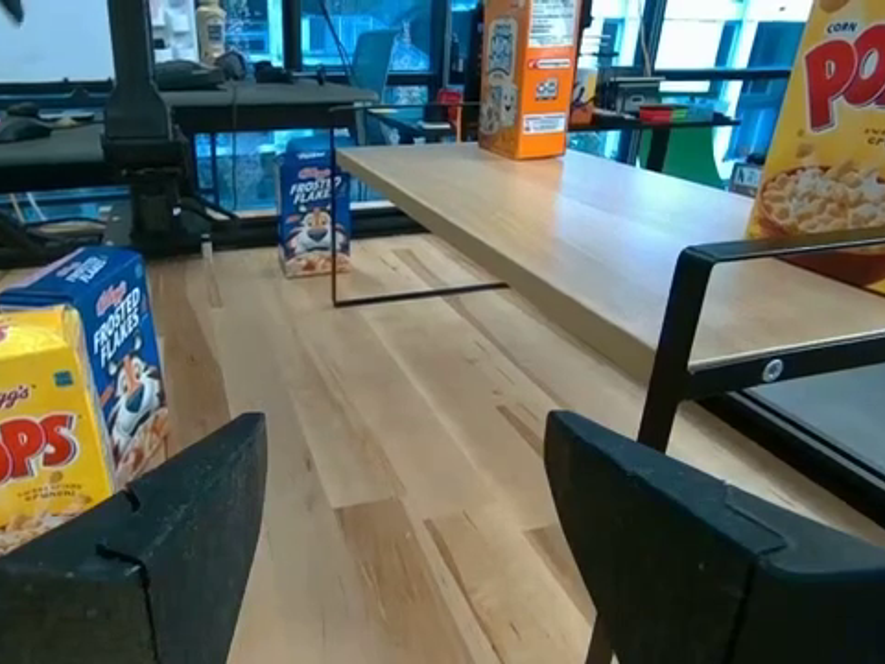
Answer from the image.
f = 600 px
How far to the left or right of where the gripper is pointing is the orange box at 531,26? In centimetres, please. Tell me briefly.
Looks like 11.2 centimeters to the right.
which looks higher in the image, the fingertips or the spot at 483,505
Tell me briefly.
In the image, the fingertips appear higher than the spot at 483,505.
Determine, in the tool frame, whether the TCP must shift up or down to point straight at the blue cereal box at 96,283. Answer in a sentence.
Go down.
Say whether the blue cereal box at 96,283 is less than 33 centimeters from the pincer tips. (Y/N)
Y
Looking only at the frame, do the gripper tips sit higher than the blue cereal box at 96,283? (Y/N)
N.
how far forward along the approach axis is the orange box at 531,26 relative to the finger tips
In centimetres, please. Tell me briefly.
About 37.4 centimeters along the axis.
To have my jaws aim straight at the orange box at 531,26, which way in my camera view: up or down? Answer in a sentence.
The gripper should go up.
